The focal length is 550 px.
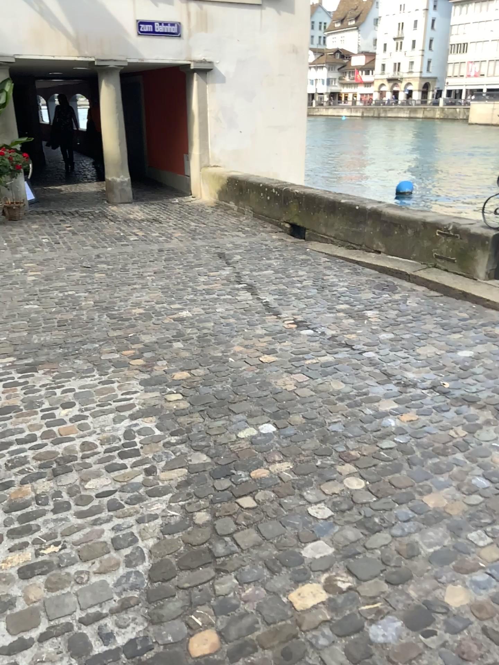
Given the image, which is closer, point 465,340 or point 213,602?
point 213,602

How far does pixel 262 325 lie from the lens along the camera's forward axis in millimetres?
4148

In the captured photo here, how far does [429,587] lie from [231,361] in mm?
1934

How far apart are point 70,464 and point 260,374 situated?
1.30 m

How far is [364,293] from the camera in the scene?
4953 mm

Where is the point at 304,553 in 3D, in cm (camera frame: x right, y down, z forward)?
(20, 82, 198)

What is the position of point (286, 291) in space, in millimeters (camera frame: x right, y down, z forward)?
(337, -308, 4977)

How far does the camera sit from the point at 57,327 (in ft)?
13.0

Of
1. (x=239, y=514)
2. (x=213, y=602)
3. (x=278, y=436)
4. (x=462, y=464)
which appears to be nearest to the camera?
(x=213, y=602)

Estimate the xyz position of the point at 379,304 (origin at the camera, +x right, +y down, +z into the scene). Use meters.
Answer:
(1.11, -0.18, 4.68)

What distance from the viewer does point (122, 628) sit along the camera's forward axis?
168 centimetres

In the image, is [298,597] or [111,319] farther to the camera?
[111,319]

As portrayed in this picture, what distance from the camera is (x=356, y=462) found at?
2521 mm

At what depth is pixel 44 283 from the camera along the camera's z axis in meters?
4.94

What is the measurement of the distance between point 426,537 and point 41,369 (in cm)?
234

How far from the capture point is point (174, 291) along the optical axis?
15.9 ft

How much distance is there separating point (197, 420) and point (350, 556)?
43.9 inches

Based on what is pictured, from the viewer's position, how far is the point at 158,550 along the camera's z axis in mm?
1989

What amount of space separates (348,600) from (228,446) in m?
0.98

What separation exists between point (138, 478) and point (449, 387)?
1893 millimetres

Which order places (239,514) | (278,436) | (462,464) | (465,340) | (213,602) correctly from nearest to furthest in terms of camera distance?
1. (213,602)
2. (239,514)
3. (462,464)
4. (278,436)
5. (465,340)

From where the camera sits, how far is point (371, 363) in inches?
139
